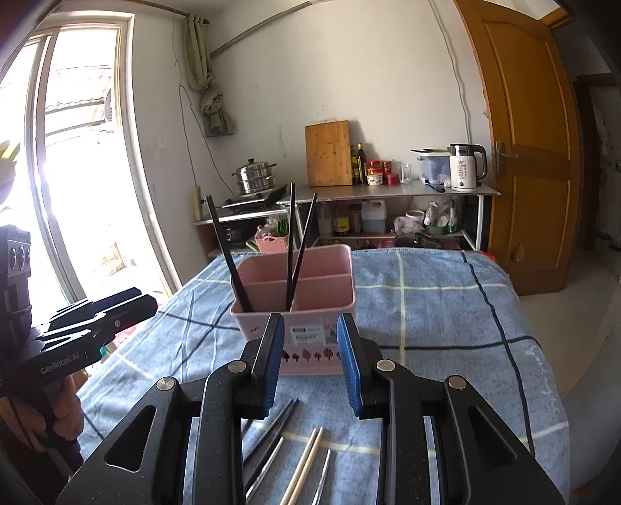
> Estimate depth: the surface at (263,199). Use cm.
about 130.3 cm
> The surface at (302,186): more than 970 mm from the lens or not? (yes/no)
yes
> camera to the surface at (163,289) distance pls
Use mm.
about 1442 mm
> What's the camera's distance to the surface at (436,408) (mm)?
about 61 mm
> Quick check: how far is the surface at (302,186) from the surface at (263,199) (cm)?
about 45.1 cm
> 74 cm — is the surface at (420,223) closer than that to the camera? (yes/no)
no
